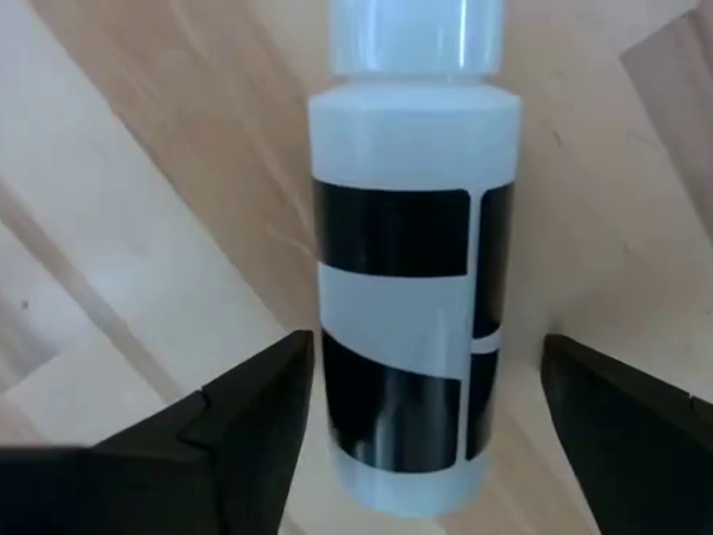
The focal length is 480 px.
Check: the surface at (706, 140) nearer than 20 cm to camera? Yes or no?
Answer:
Yes.
Please tell me the depth of the surface at (127, 69) as seen from the camera. Answer in centimetres. Reply in plain English.
Answer:
The surface at (127, 69) lies at roughly 10 cm from the camera.
Of the two, the surface at (575, 116) and the surface at (446, 95), which is closest to the camera? Reply in plain English.
Answer:
Looking at the surface at (575, 116) and the surface at (446, 95), what sits nearer the lens is the surface at (446, 95).
I'd like to know the distance between the surface at (539, 406) and the surface at (572, 336). Answer in centimetres. Reply in plain English.
Answer:
The real-world distance between the surface at (539, 406) and the surface at (572, 336) is approximately 2 cm.
what is distance of the surface at (572, 336) to the camera
Answer in centimetres. Reply in plain English.
Answer:
The estimated depth of the surface at (572, 336) from the camera is 10 cm.
